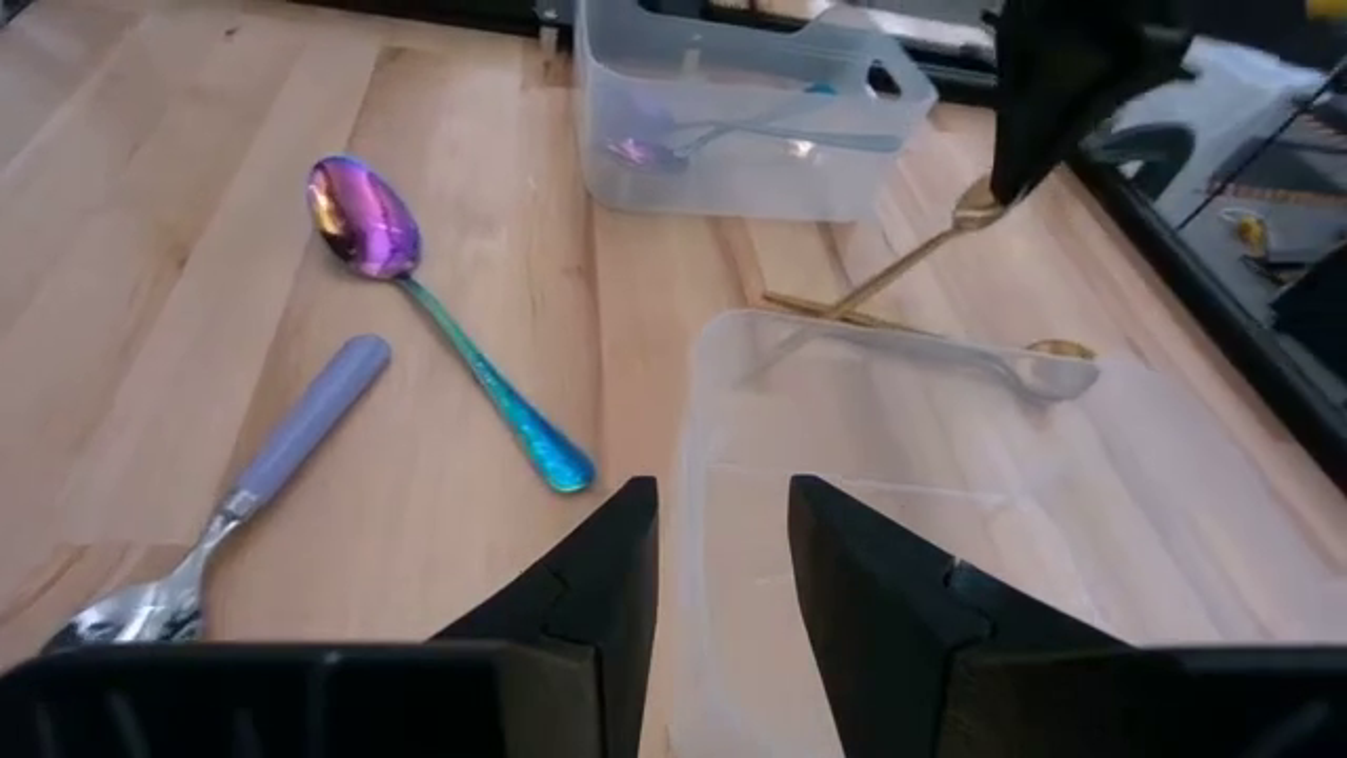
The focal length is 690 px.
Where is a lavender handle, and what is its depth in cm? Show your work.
Pixel: (339, 386)
Opposite edges: (245, 493), (380, 337)
Apparent size = √((380 - 245)² + (493 - 337)²) = 206 px
Physical size ≈ 8.2 cm
Depth = focal length · physical size / apparent size = 690 · 8.2 / 206 = 27.5 cm
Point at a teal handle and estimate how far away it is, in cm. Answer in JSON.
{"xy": [558, 460], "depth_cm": 26.8}
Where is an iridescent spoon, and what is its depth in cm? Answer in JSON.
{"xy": [363, 217], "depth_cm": 30.8}
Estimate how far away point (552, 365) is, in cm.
30.4
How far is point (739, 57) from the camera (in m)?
0.488
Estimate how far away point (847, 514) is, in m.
0.089
